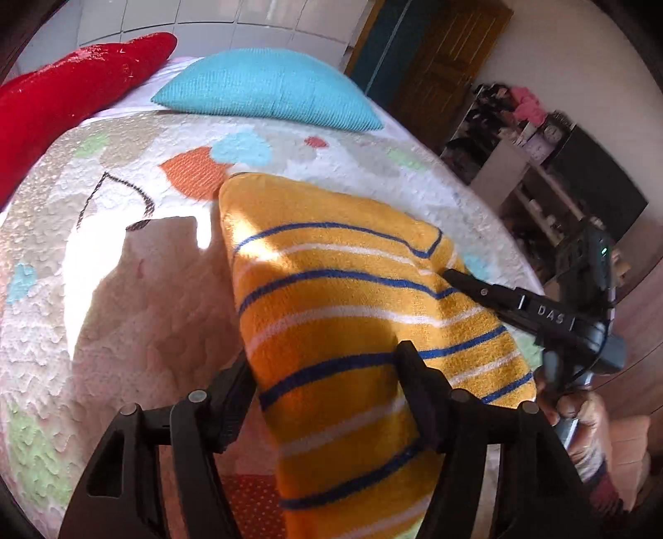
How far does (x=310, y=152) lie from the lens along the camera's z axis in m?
0.355

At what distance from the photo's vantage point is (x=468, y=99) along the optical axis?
1.683 metres

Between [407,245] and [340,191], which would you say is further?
[340,191]

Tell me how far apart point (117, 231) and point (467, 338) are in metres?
0.325

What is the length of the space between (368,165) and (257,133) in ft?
0.607

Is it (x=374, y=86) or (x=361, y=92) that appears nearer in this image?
(x=361, y=92)

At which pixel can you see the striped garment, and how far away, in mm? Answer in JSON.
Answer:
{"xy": [356, 315], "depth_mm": 121}

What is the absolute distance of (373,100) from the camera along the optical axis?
2.658 meters

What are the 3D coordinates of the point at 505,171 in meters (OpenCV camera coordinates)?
(1.159, -0.691, 1.275)

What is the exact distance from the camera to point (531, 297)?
127 millimetres

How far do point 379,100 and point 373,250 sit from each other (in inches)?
134.79

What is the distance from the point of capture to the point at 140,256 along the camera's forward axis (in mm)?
184

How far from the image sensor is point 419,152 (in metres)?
0.529

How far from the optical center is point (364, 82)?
2.394m

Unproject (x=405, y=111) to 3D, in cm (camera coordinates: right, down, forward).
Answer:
(91.2, -198.1, 249.4)

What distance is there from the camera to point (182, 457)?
0.148 feet

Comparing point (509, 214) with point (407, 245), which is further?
point (509, 214)

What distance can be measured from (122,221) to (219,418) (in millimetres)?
245
